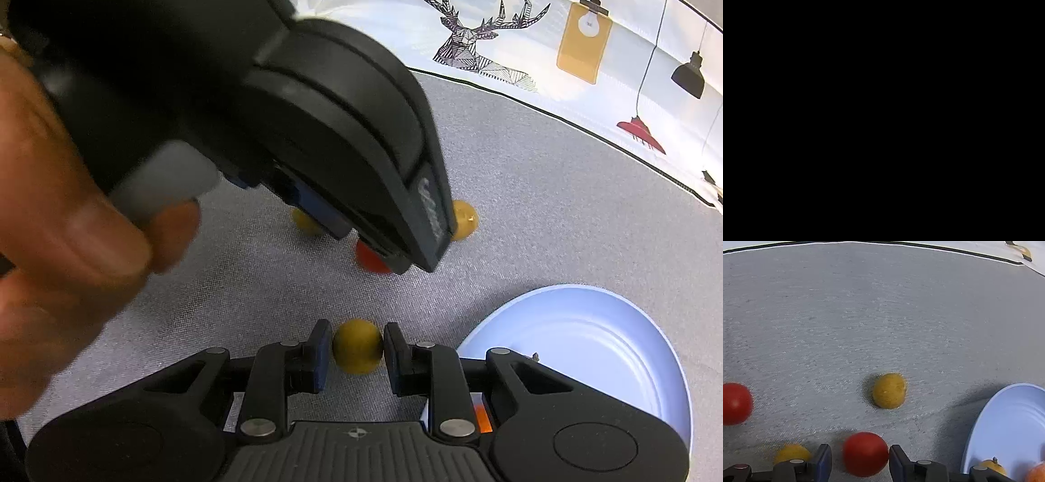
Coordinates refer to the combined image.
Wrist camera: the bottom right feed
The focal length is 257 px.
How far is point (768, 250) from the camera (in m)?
0.229
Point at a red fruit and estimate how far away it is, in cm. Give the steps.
Location: (865, 454)
Edge pixels: (865, 432), (865, 477)
Size in the image = 477 - 432 = 45 px
Actual size ≈ 2.8 cm
Depth = focal length * actual size / size in the image = 257 * 2.8 / 45 = 16.0 cm
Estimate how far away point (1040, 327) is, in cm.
30.3
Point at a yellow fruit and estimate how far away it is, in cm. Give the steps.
Location: (890, 390)
Edge pixels: (889, 373), (889, 409)
Size in the image = 409 - 373 = 36 px
Actual size ≈ 2.8 cm
Depth = focal length * actual size / size in the image = 257 * 2.8 / 36 = 20.0 cm
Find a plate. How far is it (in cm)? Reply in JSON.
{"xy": [1017, 420], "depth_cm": 22.4}
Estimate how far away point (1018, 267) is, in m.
0.339
